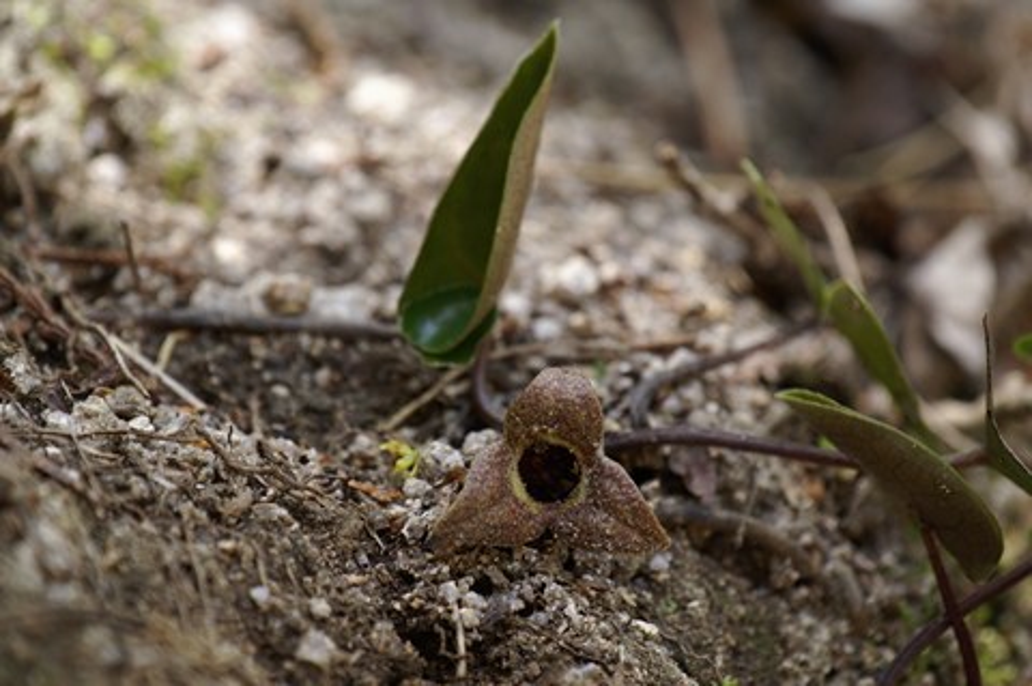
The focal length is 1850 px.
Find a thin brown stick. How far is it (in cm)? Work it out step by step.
Location: (248, 323)
Edges: (91, 315), (398, 334)
Span in pixels = √((398 − 91)² + (334 − 315)²) = 308 px
Actual span ≈ 4.5 cm
Depth = focal length × actual span / span in pixels = 1850 × 4.5 / 308 = 27.0 cm
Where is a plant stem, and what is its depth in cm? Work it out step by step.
Location: (725, 441)
Edges: (607, 435), (858, 465)
Span in pixels = √((858 − 607)² + (465 − 435)²) = 253 px
Actual span ≈ 3.5 cm
Depth = focal length × actual span / span in pixels = 1850 × 3.5 / 253 = 25.6 cm
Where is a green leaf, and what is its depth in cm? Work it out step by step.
Location: (480, 222)
Edges: (428, 360), (553, 24)
Span in pixels = √((553 − 428)² + (360 − 24)²) = 358 px
Actual span ≈ 5.0 cm
Depth = focal length × actual span / span in pixels = 1850 × 5.0 / 358 = 25.8 cm
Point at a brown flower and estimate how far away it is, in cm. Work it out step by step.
Location: (551, 480)
Edges: (463, 489), (626, 474)
Span in pixels = √((626 − 463)² + (489 − 474)²) = 164 px
Actual span ≈ 2.1 cm
Depth = focal length × actual span / span in pixels = 1850 × 2.1 / 164 = 23.7 cm
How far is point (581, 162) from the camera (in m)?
0.34
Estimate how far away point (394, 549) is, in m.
0.23
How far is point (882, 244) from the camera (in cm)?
35.1
